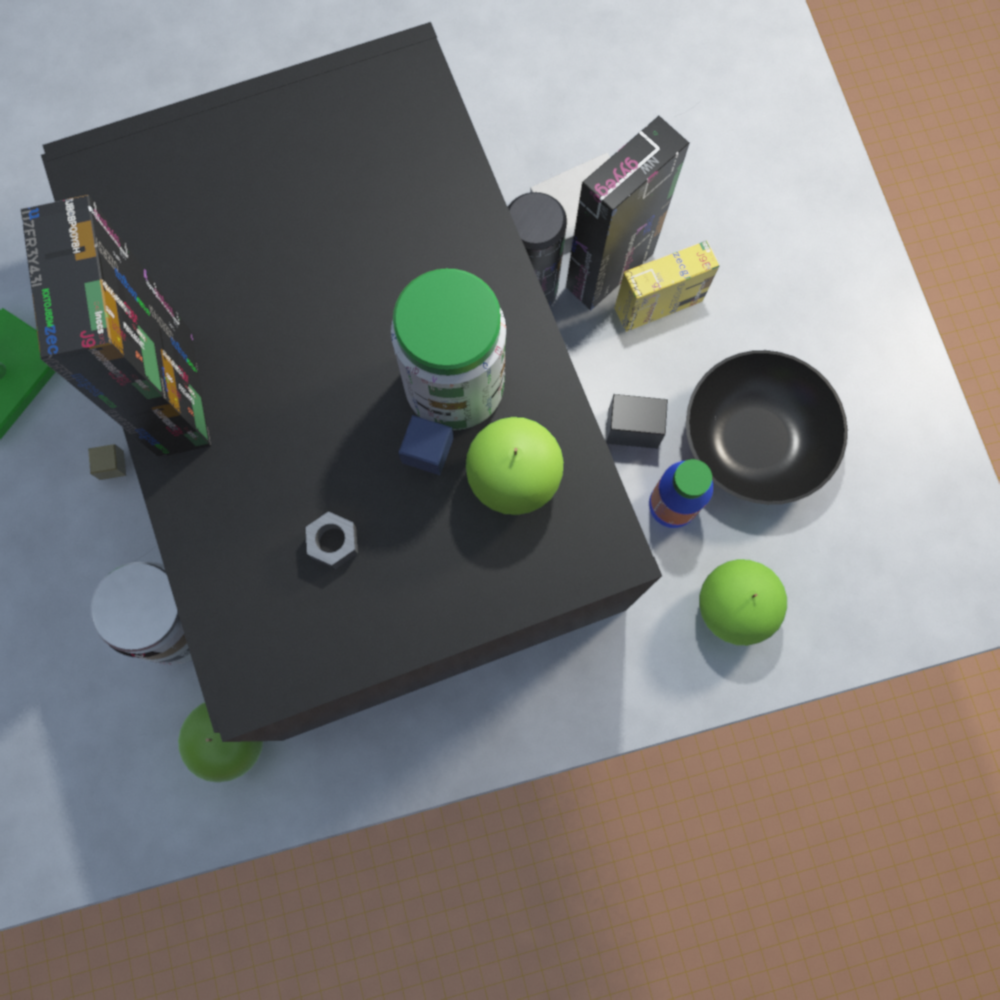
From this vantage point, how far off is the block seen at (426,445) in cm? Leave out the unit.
67.6
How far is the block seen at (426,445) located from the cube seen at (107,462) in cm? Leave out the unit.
36.0
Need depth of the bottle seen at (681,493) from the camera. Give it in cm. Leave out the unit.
80.7
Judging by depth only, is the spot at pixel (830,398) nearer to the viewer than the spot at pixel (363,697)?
No
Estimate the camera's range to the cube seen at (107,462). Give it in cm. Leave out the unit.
87.7
